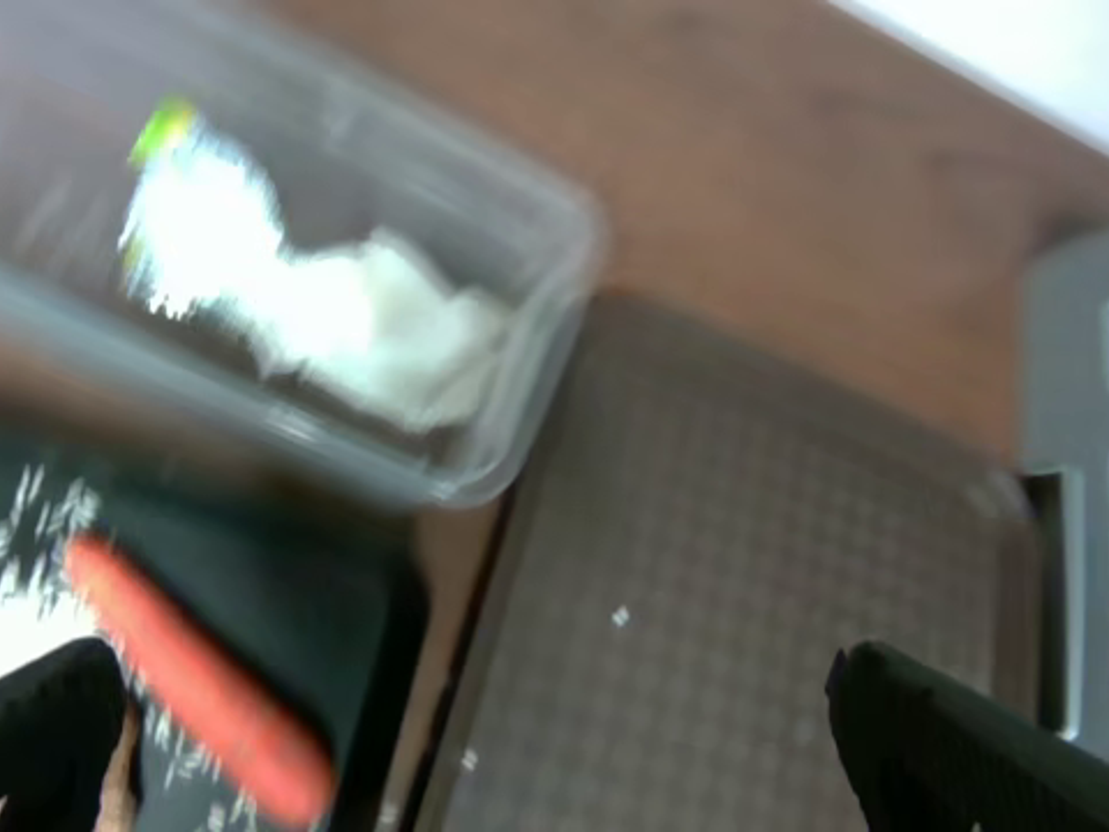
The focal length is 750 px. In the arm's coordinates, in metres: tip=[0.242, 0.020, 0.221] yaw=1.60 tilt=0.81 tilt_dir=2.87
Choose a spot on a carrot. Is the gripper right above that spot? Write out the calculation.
Carrot: pixel (225, 708)
Going straight down, the gripper lands at: (306, 660)
Error right in the picture: about -0.030 m
Error up in the picture: about -0.016 m
Picture right, in the arm's axes = (cos(yaw), sin(yaw)) = (cos(1.60), sin(1.60)) = (-0.029, 1.000)
Picture up, in the arm's axes = (-sin(yaw), cos(yaw)) = (-1.000, -0.029)
Move = error right * picture right + error up * picture up = -0.030 * (-0.029, 1.000) + (-0.016) * (-1.000, -0.029) = (0.017, -0.030) m
Goal = tip + move = (0.242, 0.020) + (0.017, -0.030) = (0.259, -0.010) m
Length of the move = sqrt(0.017^2 + (-0.030)^2) = 0.034 m
Lined up (within 0.02 m)? 0.034 >= 0.02, so no
